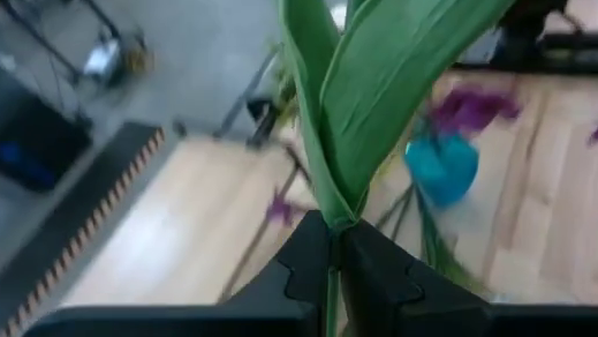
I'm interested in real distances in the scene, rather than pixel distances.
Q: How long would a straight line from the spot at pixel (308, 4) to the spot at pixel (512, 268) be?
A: Just about 42.2 cm.
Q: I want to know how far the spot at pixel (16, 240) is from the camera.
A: That's 224.1 cm.
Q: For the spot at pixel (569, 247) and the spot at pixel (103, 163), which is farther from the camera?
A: The spot at pixel (103, 163), it's more distant.
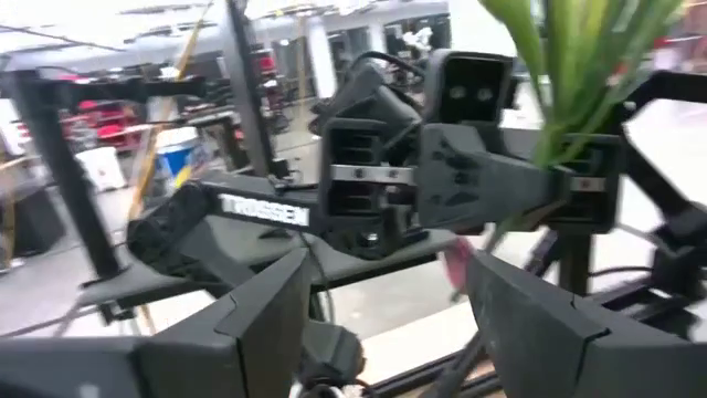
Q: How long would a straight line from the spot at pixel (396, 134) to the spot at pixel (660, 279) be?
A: Just about 60.5 cm.
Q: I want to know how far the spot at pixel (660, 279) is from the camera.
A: That's 59.9 cm.
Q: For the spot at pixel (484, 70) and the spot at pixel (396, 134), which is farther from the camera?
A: The spot at pixel (396, 134), it's more distant.
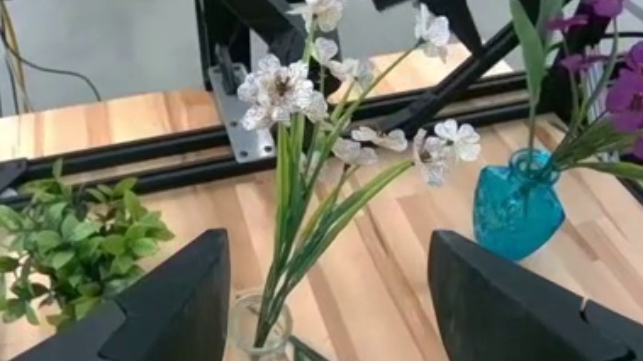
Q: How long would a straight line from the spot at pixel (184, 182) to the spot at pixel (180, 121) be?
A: Just about 11.2 cm.
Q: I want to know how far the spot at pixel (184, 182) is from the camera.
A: That's 63.9 cm.
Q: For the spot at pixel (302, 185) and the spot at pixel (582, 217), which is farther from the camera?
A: The spot at pixel (582, 217), it's more distant.
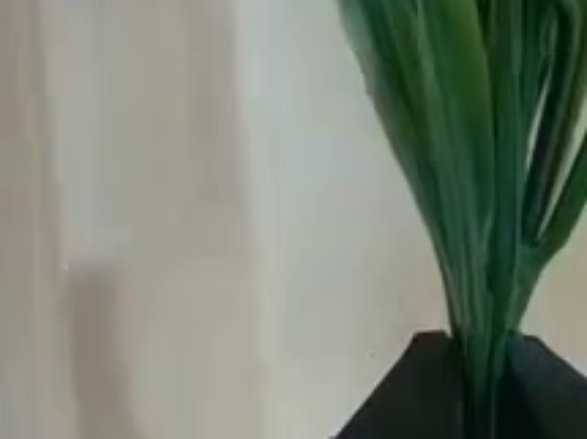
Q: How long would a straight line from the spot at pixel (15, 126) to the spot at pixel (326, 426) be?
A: Just about 9.8 cm.
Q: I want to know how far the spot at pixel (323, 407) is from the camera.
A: That's 19.3 cm.
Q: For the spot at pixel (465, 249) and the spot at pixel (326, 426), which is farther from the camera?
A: The spot at pixel (326, 426), it's more distant.
